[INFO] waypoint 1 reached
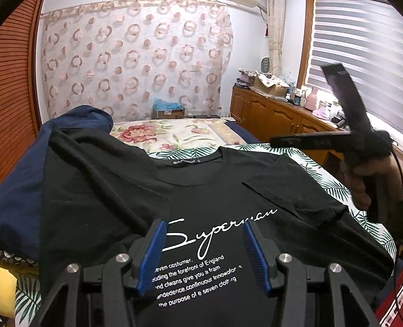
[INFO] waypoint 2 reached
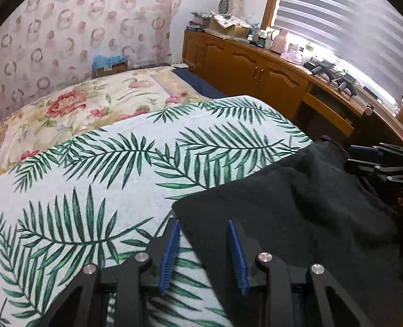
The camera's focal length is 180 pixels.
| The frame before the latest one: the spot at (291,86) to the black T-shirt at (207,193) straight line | 1.99m. |
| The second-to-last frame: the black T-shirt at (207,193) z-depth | 0.29m. |
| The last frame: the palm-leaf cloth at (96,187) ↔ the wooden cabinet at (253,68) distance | 1.40m. |
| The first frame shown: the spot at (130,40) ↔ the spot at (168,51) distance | 0.47m. |
